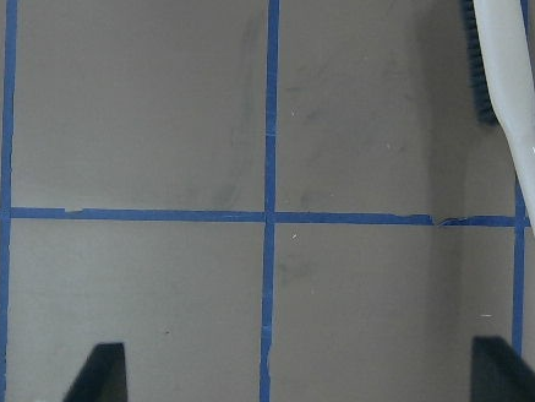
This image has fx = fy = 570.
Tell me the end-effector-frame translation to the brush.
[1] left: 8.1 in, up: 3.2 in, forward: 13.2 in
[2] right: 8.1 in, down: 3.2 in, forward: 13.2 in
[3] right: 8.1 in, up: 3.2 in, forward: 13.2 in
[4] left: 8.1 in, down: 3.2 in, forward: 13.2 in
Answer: 3
